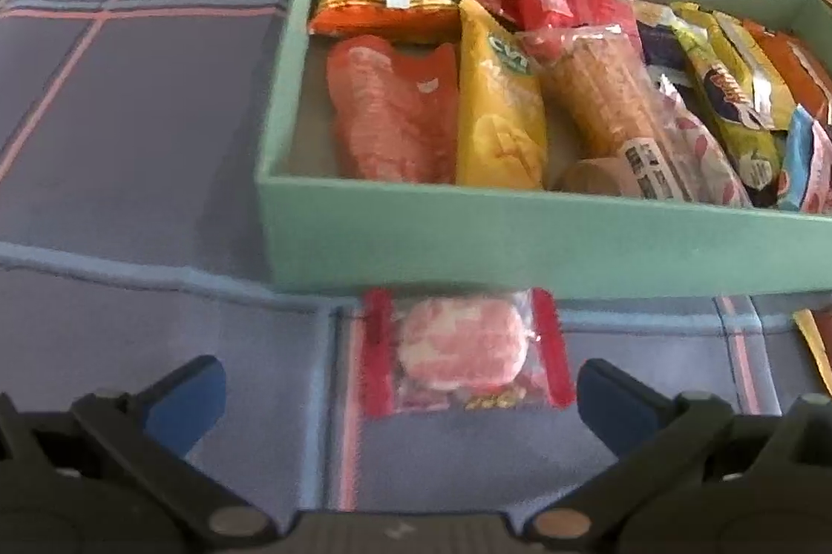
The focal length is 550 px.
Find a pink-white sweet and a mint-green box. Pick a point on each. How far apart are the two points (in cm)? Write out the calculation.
Pink-white sweet: at (456, 343), depth ≈ 16.7 cm
Mint-green box: at (332, 236), depth ≈ 15.6 cm
Difference in the image plane ≈ 4.9 cm
Depth difference = 16.7 − 15.6 = 1.1 cm
Distance = √(difference in the image plane² + depth difference²) = √(4.9² + 1.1²) = 5.0 cm
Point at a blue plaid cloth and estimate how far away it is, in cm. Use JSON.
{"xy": [56, 236], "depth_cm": 18.3}
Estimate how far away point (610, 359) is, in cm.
18.1
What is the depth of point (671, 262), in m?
0.174
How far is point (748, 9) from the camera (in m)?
0.332
